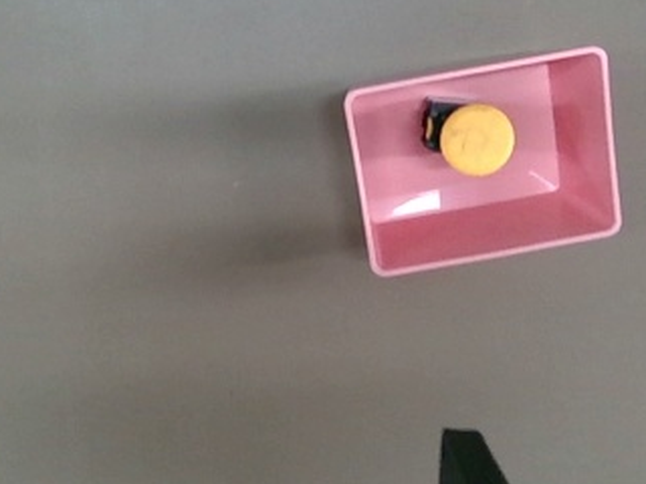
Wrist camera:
Across, is the pink bin bigger than 30cm? Answer yes or no.
Answer: No
The yellow button — depth? Tell me briefly.
Answer: The depth of the yellow button is 41.5cm.
Tell me if the yellow button is wider than 7cm. Answer yes or no.
Answer: No
Tell me the distance from the camera to the pink bin. Answer in a sentence.
Answer: From the viewpoint of this photo, the pink bin is 44.9cm away.
